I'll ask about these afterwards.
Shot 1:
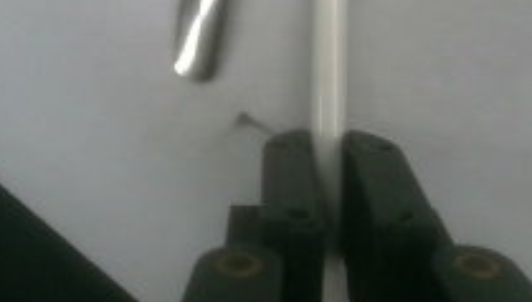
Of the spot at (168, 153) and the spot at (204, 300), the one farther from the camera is the spot at (168, 153).
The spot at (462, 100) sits 4.3 inches from the camera.
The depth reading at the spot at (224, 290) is 2.5 inches.
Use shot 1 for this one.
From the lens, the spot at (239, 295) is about 2.4 inches away.
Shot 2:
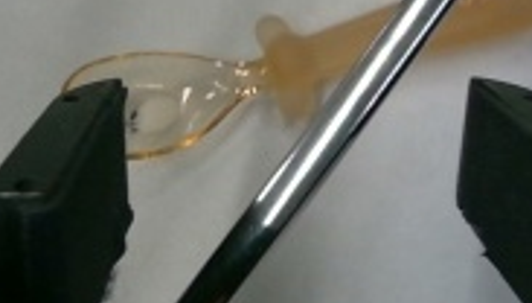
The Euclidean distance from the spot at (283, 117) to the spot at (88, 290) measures 3.4 inches.
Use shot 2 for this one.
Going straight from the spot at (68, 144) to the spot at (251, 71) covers 3.3 inches.
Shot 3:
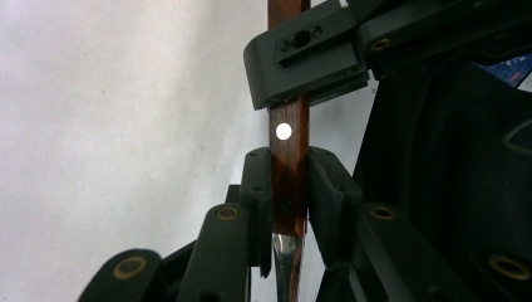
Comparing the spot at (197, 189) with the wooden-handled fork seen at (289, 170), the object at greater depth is the spot at (197, 189).
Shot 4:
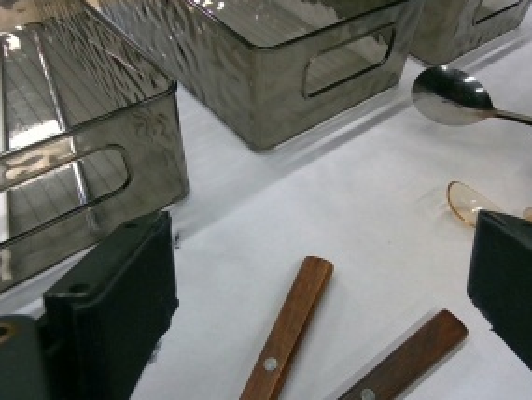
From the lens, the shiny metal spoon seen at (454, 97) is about 10.6 inches away.
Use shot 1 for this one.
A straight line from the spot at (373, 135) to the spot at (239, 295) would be 1.8 inches long.
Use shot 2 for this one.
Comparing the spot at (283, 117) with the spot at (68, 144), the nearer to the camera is the spot at (68, 144).
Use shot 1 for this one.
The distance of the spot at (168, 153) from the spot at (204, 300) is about 2.3 inches.
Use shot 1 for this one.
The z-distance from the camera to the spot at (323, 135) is 3.9 inches.
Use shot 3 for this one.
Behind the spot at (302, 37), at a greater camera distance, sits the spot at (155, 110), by 2.6 inches.
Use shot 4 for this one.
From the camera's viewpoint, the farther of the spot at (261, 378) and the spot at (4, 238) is the spot at (4, 238).
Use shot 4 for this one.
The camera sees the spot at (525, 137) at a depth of 11.4 inches.
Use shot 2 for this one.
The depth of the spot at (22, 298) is 2.7 inches.
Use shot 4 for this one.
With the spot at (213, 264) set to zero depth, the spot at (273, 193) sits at 1.3 inches.
